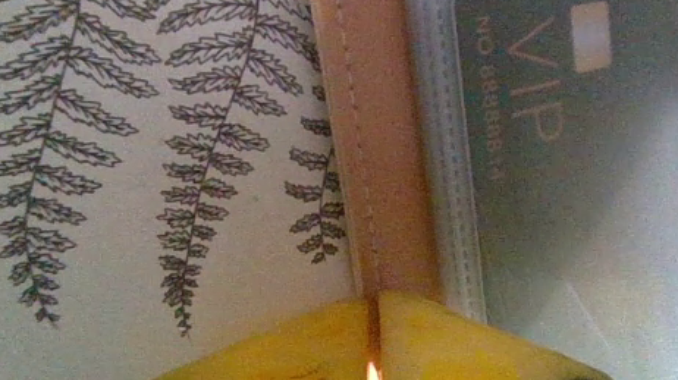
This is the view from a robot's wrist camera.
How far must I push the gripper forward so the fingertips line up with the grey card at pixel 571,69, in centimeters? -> 2 centimeters ahead.
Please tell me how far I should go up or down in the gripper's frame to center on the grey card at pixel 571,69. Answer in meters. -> Shift 0.04 meters up.
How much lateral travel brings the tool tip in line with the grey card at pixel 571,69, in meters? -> It's 0.03 meters to the right.
